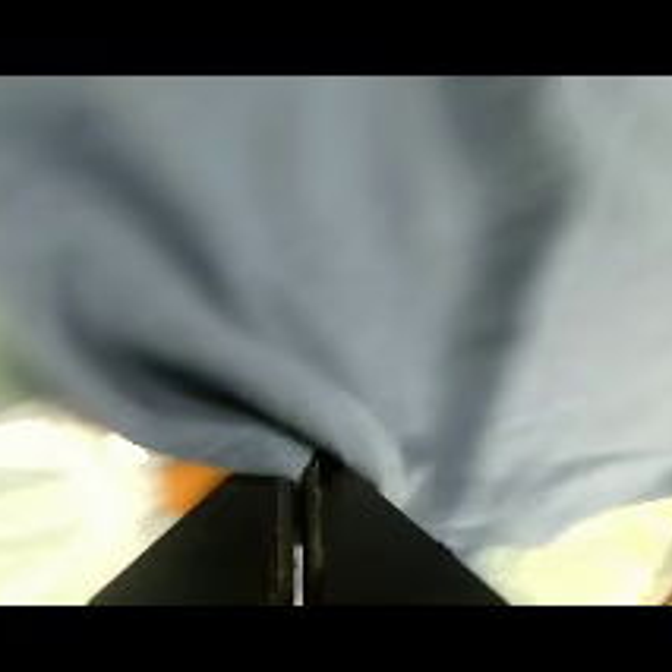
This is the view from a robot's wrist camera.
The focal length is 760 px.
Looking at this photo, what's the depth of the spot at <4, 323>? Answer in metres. Approximately 0.13 m
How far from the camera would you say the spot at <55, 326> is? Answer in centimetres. Approximately 13 cm
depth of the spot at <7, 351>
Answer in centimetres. Approximately 13 cm
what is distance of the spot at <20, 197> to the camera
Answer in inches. Approximately 5 in
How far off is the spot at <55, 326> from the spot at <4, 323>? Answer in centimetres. Approximately 1 cm
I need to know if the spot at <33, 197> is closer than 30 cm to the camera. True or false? True
